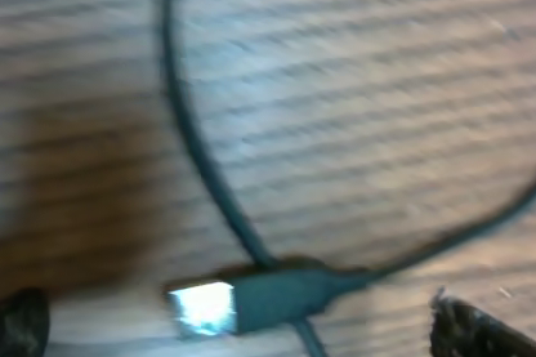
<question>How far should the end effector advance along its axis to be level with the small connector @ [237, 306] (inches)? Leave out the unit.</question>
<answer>0.5</answer>
